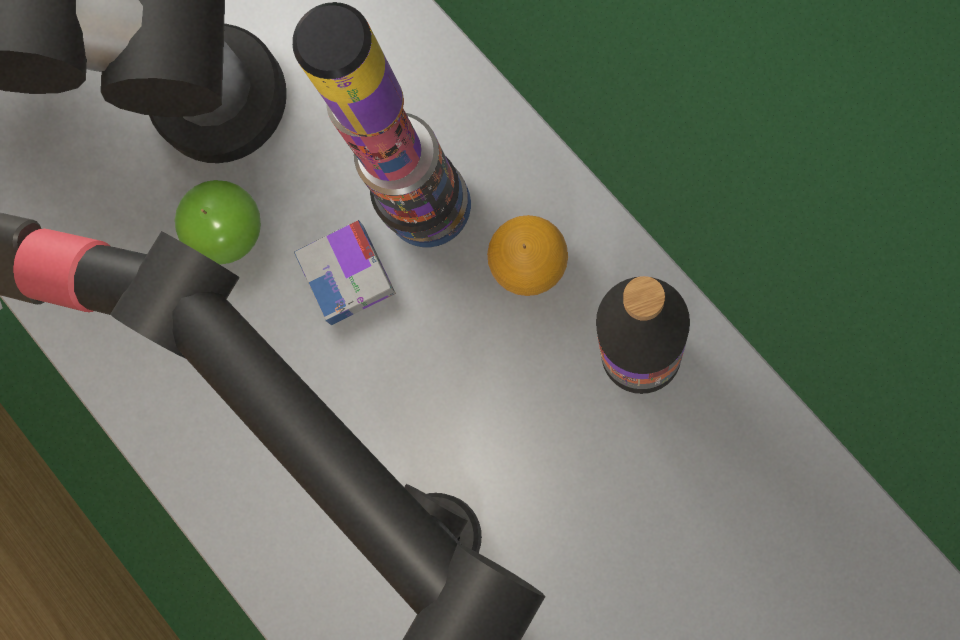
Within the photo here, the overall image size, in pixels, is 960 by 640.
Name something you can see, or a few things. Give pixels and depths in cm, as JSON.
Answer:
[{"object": "box", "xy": [344, 272], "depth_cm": 127.3}, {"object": "can", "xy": [348, 68], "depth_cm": 85.9}]

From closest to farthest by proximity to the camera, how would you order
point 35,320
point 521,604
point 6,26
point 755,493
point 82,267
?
point 521,604 < point 82,267 < point 6,26 < point 755,493 < point 35,320

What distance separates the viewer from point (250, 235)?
4.157ft

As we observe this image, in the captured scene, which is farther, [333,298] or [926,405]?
[926,405]

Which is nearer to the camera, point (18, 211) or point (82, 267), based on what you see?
point (82, 267)

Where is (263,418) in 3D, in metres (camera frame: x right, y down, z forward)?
(-0.138, 0.063, 0.841)

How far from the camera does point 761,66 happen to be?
2189 millimetres

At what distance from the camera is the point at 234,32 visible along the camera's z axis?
4.325 ft

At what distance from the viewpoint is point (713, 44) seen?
220.5 centimetres

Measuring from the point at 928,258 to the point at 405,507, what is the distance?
1.52 m

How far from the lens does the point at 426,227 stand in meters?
1.23

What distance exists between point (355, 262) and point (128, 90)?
0.27 m

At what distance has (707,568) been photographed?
1215 mm

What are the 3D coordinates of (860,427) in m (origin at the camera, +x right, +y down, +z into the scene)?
(0.599, 0.169, 2.075)

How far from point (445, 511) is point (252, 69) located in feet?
1.65

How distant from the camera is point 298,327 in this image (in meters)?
1.30

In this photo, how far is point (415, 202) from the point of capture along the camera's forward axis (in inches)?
45.48

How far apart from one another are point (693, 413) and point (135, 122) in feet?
2.09
